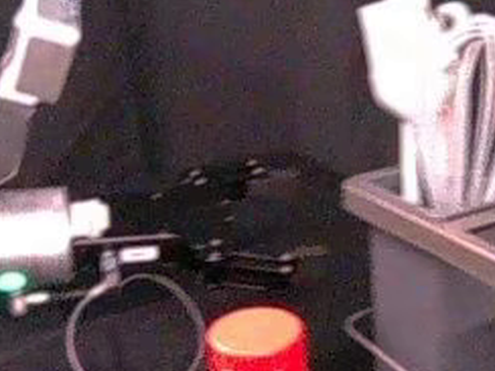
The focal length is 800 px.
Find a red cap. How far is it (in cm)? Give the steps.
Pixel: (256, 351)
Edges: (208, 366), (305, 358)
Span in the image = √((305 - 208)² + (366 - 358)²) = 97 px
Physical span ≈ 2.9 cm
Distance from the camera = focal length × physical span / span in the image = 800 × 2.9 / 97 = 23.9 cm
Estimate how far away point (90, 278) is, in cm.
48.8
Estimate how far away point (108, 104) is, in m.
0.88
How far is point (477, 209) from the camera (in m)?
0.35
